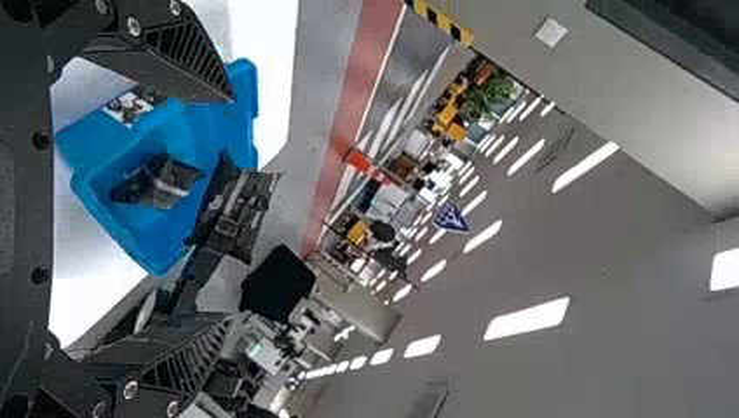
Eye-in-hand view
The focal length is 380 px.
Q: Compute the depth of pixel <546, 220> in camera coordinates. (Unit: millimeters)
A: 4603 millimeters.
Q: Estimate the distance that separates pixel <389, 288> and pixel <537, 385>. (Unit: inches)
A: 231.8 inches.
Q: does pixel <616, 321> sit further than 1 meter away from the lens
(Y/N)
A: Y.
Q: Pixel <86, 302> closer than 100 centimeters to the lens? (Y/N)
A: Y.
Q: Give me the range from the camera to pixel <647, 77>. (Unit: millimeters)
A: 1984 millimeters.
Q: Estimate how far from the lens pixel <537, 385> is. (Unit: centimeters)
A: 276.1 centimeters.
